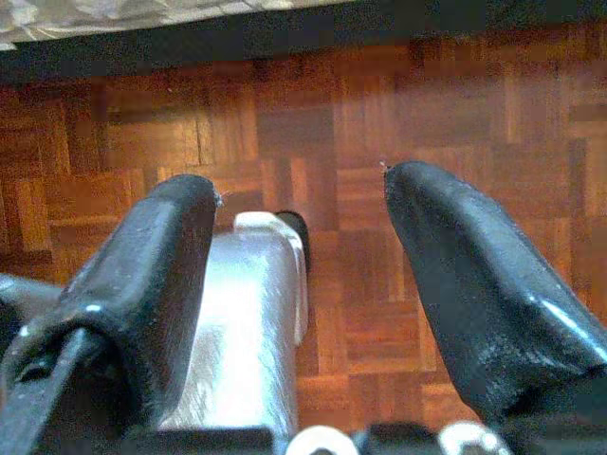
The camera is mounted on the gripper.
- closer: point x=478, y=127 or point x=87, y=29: Point x=87, y=29.
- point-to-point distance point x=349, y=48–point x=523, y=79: 285 millimetres.
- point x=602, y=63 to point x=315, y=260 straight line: 555 millimetres.
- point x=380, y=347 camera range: 685 millimetres.
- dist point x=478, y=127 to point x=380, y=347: 415 millimetres.
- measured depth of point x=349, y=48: 604 millimetres.
